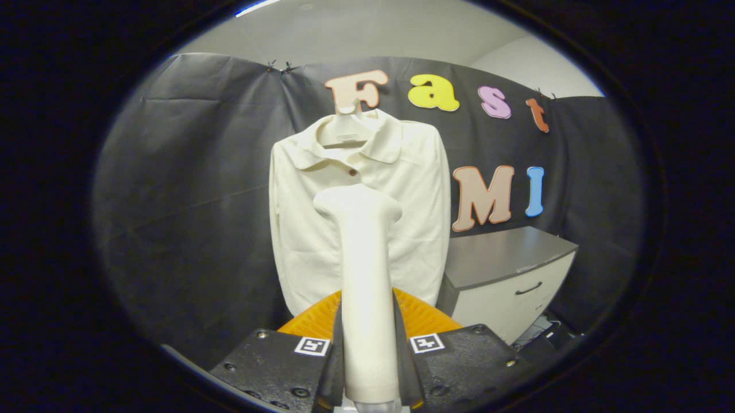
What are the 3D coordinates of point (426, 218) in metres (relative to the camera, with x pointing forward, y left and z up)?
(0.371, -0.112, -0.011)

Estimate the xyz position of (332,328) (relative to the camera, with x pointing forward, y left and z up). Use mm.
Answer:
(84, 22, -73)

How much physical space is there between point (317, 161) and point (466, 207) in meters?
0.656

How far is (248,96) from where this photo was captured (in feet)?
1.533

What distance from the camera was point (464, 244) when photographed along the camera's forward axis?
58.7 cm

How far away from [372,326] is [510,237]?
70.7 centimetres

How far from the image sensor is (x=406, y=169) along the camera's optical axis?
36.5cm

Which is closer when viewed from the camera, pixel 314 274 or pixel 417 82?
pixel 314 274

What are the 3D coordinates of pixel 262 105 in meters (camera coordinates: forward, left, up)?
(0.538, 0.441, 0.505)

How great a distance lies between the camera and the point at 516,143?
67.6 centimetres

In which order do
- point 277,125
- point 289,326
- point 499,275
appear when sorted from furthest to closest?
point 277,125 → point 499,275 → point 289,326

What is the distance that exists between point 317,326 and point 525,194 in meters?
1.060

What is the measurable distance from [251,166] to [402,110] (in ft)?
2.081

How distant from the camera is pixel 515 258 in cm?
40.6

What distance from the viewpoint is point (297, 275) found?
0.416m

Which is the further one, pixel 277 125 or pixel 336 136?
pixel 277 125

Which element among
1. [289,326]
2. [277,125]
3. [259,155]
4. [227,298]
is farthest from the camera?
[277,125]

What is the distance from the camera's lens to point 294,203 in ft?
1.302

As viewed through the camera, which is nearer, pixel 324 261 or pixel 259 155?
pixel 324 261

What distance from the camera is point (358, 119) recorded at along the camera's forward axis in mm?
386

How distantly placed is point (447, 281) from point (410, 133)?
0.398 metres

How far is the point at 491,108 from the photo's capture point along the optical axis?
64.2 cm

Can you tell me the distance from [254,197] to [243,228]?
0.402ft
